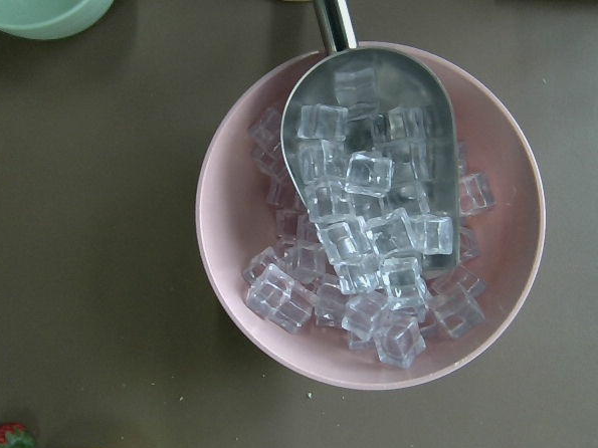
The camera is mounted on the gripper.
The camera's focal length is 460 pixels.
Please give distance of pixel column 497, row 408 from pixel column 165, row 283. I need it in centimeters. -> 27.2
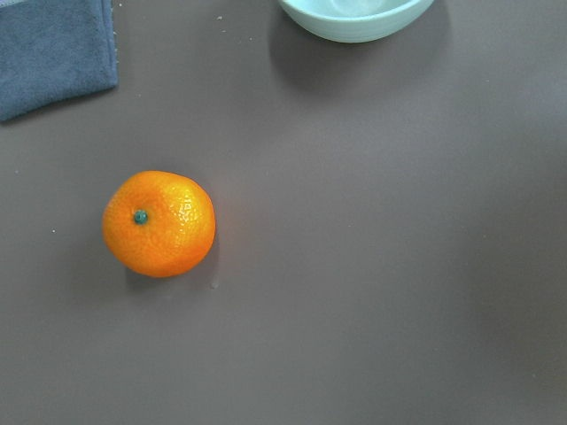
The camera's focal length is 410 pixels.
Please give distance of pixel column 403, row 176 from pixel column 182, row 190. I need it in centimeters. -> 15.0
